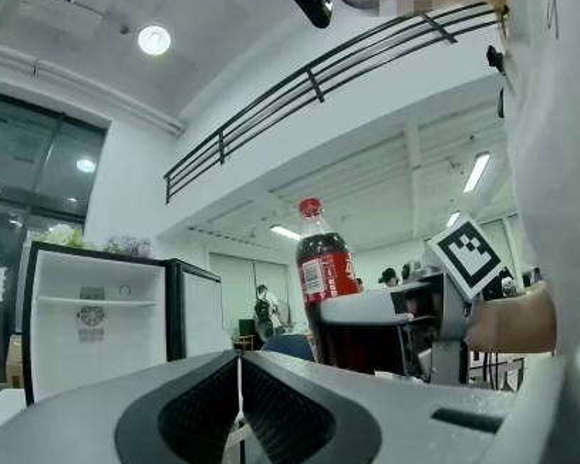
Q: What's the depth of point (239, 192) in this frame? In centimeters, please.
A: 255.8
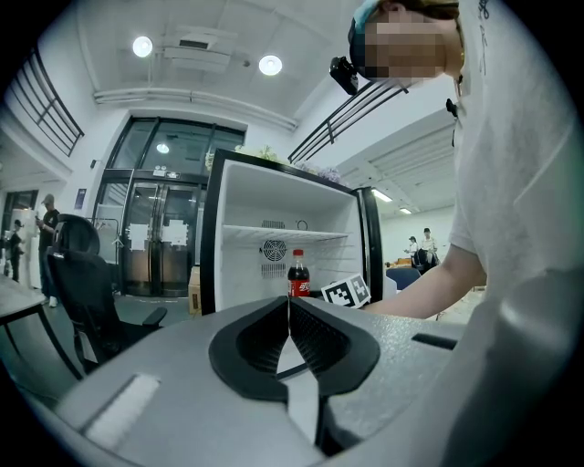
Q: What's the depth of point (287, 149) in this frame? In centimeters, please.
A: 365.6
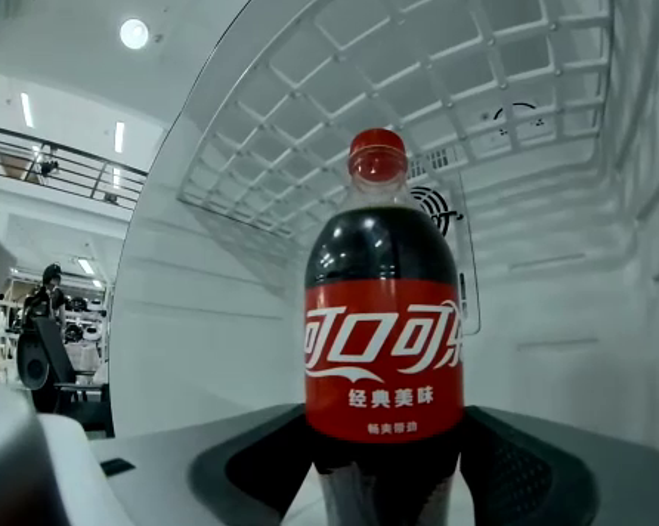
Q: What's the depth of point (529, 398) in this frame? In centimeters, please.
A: 10.9
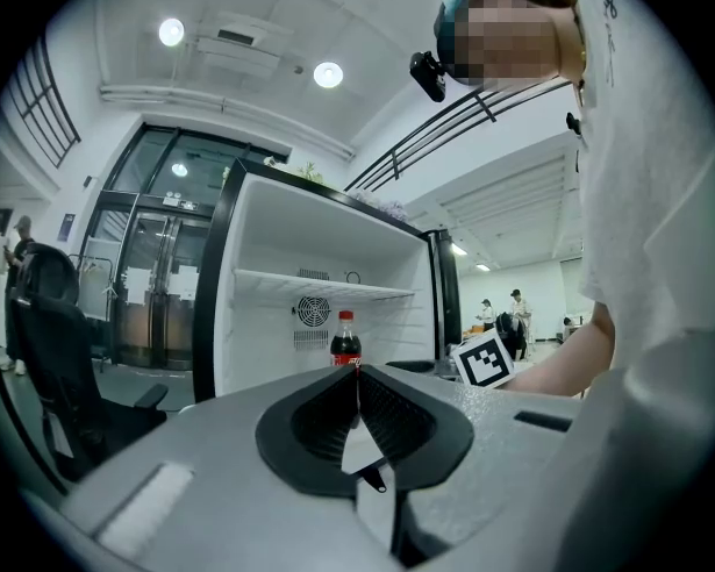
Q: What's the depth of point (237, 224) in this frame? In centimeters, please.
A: 16.8
